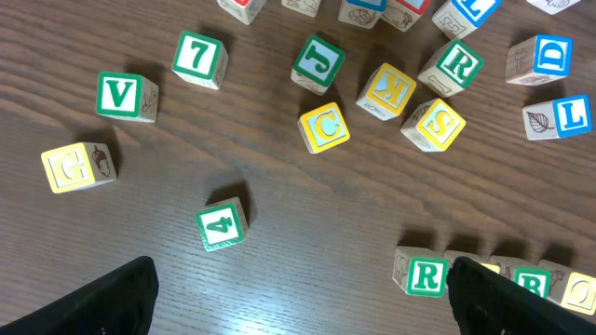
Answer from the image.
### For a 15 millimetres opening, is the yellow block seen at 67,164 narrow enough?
no

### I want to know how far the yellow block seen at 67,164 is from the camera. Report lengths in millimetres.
209 millimetres

